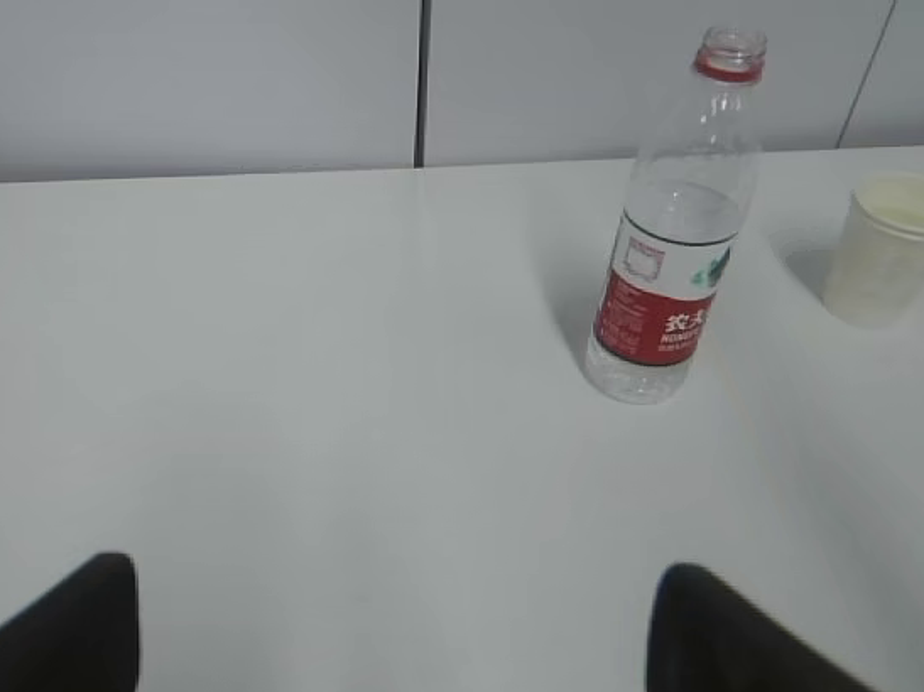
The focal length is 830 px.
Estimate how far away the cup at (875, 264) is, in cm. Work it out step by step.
True size ≈ 9.9 cm
Opposite edges: (875, 176), (875, 326)
Size in the image = 326 - 176 = 150 px
Distance from the camera = focal length * true size / size in the image = 830 * 9.9 / 150 = 54.8 cm
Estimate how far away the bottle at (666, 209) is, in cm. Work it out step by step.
True size ≈ 5.8 cm
Opposite edges: (628, 198), (738, 231)
Size in the image = sqrt((738 - 628)^2 + (231 - 198)^2) = 115 px
Distance from the camera = focal length * true size / size in the image = 830 * 5.8 / 115 = 41.9 cm
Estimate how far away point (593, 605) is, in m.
0.407
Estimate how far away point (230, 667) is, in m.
0.382
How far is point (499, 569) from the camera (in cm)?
42.1
